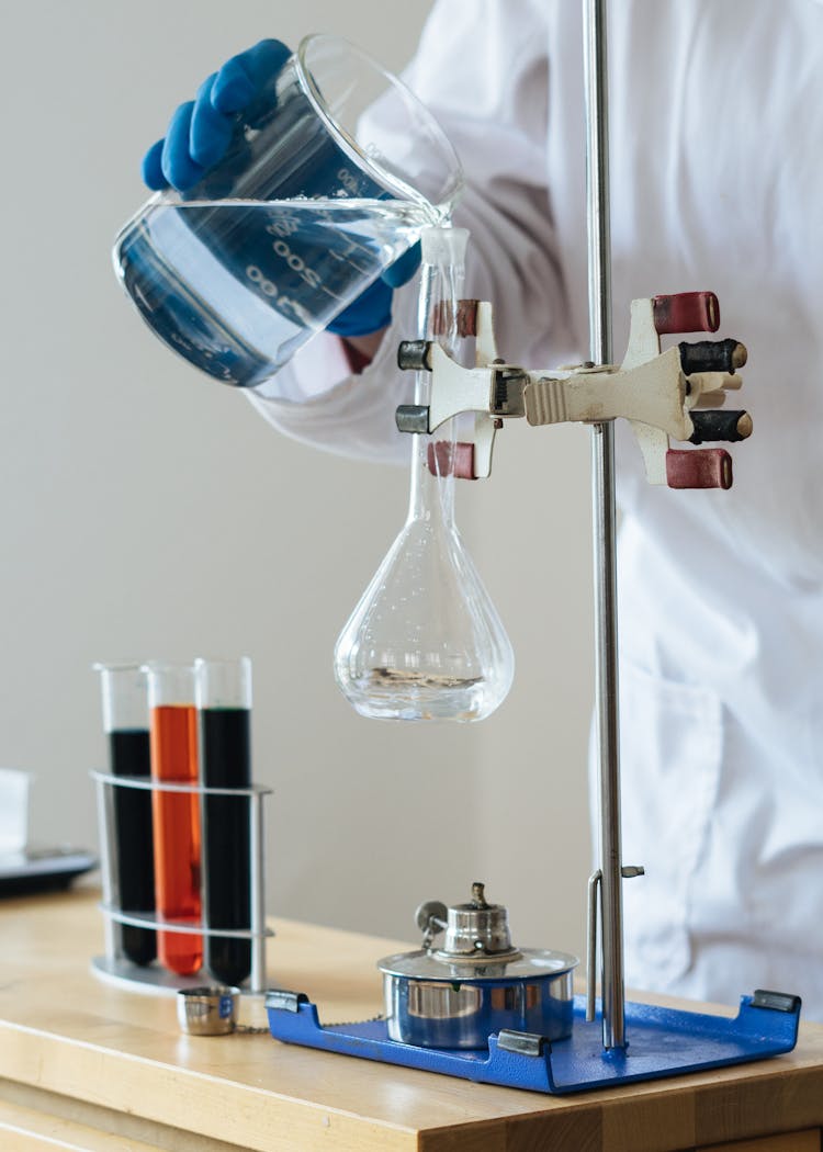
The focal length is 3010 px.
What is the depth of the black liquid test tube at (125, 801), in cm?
165.3
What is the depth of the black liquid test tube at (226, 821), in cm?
157.6
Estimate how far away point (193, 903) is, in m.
1.588
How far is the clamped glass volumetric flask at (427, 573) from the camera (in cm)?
137.7
